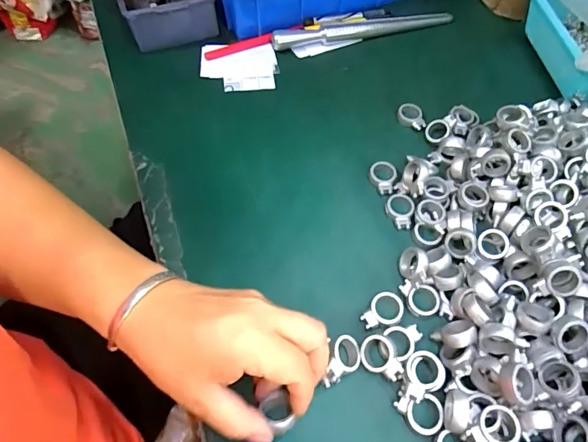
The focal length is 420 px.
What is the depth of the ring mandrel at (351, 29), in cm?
51.3
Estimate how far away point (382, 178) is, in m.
0.395
